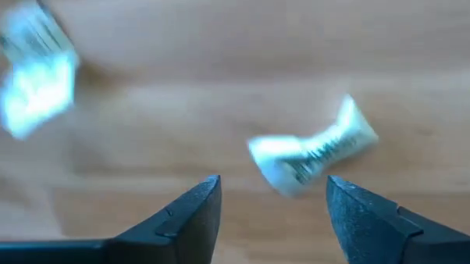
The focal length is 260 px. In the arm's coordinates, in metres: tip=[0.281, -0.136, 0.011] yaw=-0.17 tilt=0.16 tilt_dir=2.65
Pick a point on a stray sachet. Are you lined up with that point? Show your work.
Stray sachet: at (36, 94)
Spot straight below the gripper: (279, 168)
Error right in the image ≈ -0.113 m
Error up in the image ≈ 0.035 m
Image right, in the arm's axes = (cos(yaw), sin(yaw)) = (cos(-0.17), sin(-0.17)) = (0.986, -0.169)
Image up, in the arm's axes = (-sin(yaw), cos(yaw)) = (0.169, 0.986)
Move = error right × image right + error up × image up = -0.113 × (0.986, -0.169) + 0.035 × (0.169, 0.986) = (-0.106, 0.054) m
New position = tip + move = (0.281, -0.136) + (-0.106, 0.054) = (0.175, -0.082) m
Distance to move = √((-0.106)² + 0.054²) = 0.119 m
Lined up (within 0.02 m)? 0.119 ≥ 0.02, so no
